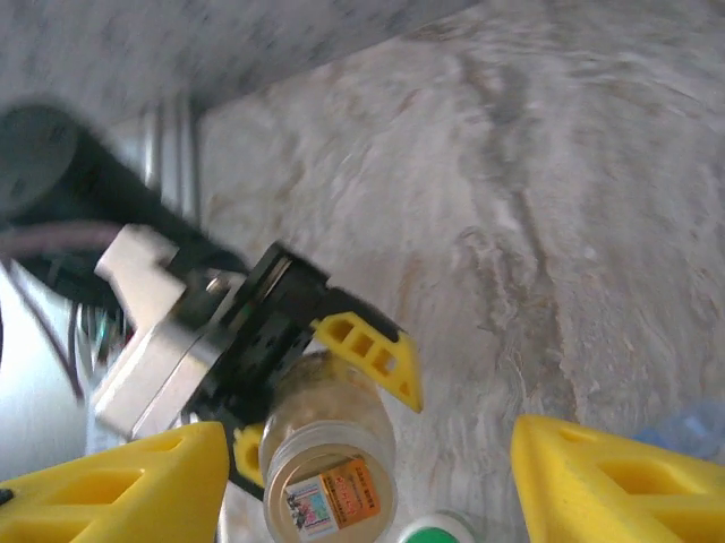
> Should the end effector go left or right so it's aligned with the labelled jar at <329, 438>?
Left
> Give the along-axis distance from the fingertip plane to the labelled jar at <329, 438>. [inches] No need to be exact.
1 inch
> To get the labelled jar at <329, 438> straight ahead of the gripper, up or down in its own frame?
Down
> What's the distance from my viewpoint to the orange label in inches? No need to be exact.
5 inches
